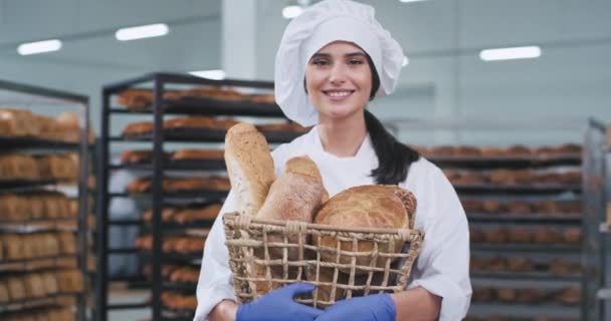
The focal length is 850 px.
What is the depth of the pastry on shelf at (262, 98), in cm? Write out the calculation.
Opposite edges: (251, 98), (274, 98)
True span ~ 13.6 cm
Span in the image = 274 - 251 = 23 px
Distance = focal length * true span / span in the image = 850 * 13.6 / 23 = 502.6 cm
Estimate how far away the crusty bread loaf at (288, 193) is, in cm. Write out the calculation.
Opposite edges: (306, 156), (263, 219)
True span ~ 12.2 cm
Span in the image = sqrt((306 - 263)**2 + (219 - 156)**2) = 76 px
Distance = focal length * true span / span in the image = 850 * 12.2 / 76 = 136.4 cm
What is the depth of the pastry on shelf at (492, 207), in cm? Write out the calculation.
Opposite edges: (482, 206), (499, 206)
True span ~ 12.3 cm
Span in the image = 499 - 482 = 17 px
Distance = focal length * true span / span in the image = 850 * 12.3 / 17 = 615.0 cm
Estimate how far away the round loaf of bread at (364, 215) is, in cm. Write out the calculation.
Opposite edges: (313, 220), (414, 220)
True span ~ 16.0 cm
Span in the image = 414 - 313 = 101 px
Distance = focal length * true span / span in the image = 850 * 16.0 / 101 = 134.7 cm
